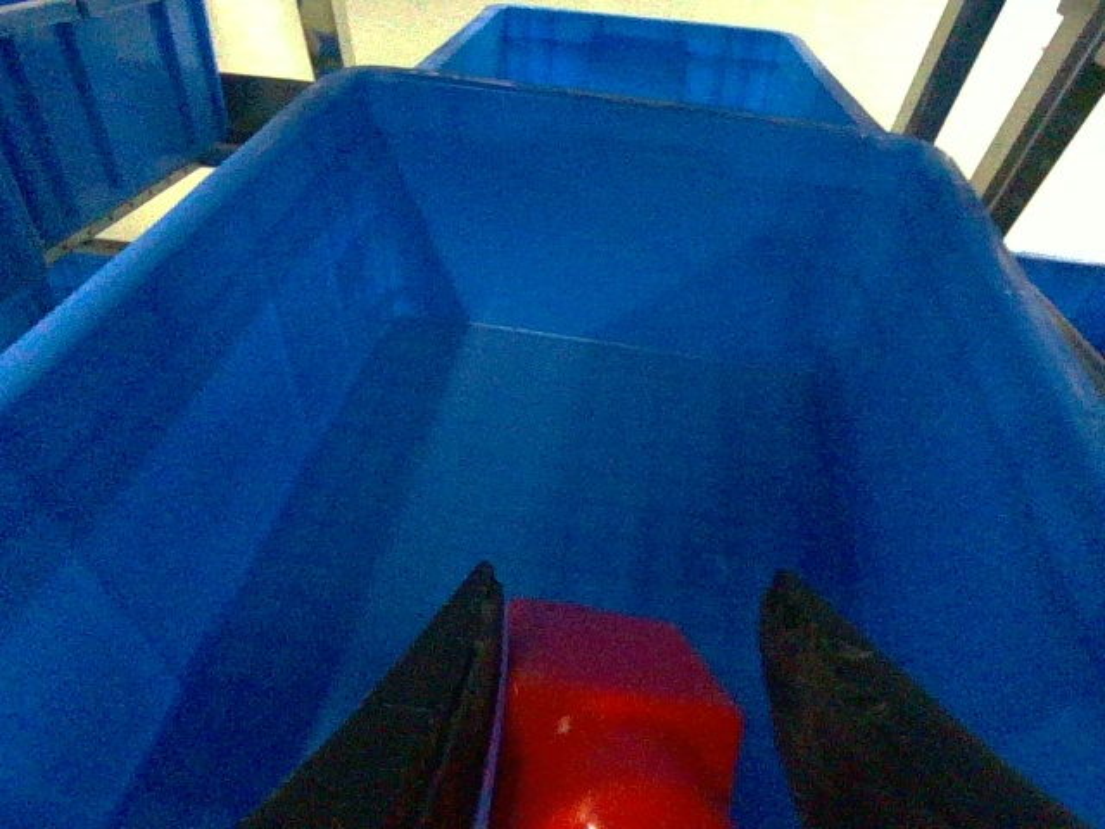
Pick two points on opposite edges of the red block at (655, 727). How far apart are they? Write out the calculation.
Physical size: about 2.9 cm
Edge pixels: (504, 713), (741, 735)
Apparent size = sqrt((741 - 504)^2 + (735 - 713)^2) = 238 px
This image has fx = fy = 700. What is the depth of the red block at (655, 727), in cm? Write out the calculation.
Depth = focal length * physical size / apparent size = 700 * 2.9 / 238 = 8.5 cm
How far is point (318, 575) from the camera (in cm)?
33.2
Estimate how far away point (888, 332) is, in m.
0.359
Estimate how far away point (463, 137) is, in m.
0.378
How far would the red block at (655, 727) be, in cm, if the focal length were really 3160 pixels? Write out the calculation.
Depth = focal length * physical size / apparent size = 3160 * 2.9 / 238 = 38.5 cm
